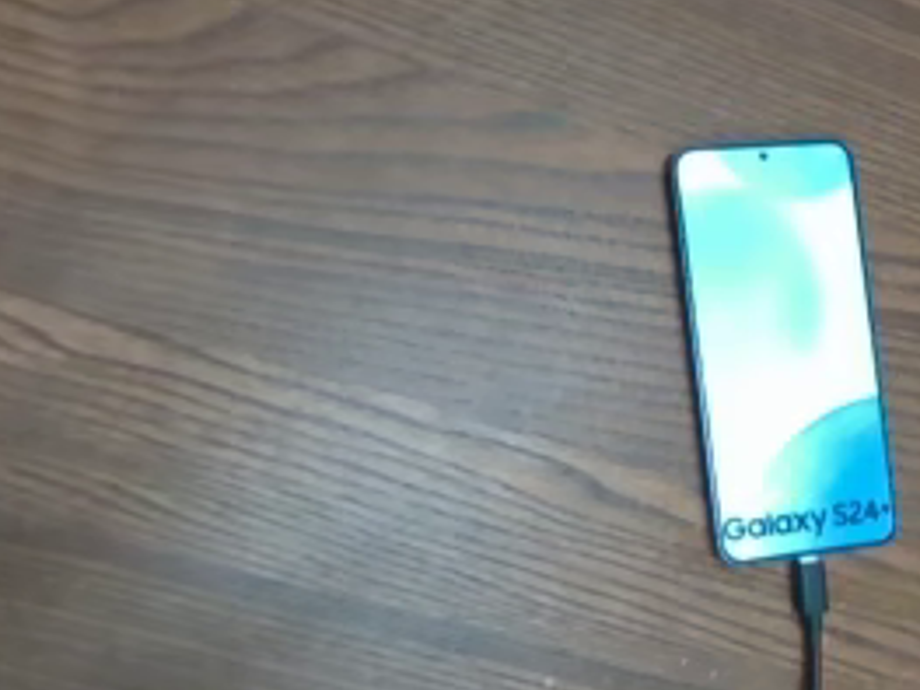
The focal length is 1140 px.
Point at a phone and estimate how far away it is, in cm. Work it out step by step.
Pixel: (771, 239)
Edges: (758, 143), (809, 554)
Apparent size = √((809 − 758)² + (554 − 143)²) = 414 px
Real size ≈ 15.6 cm
Distance = focal length × real size ÷ apparent size = 1140 × 15.6 ÷ 414 = 43.0 cm
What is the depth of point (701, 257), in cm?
42.4
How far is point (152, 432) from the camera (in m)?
0.39
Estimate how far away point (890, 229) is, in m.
0.45
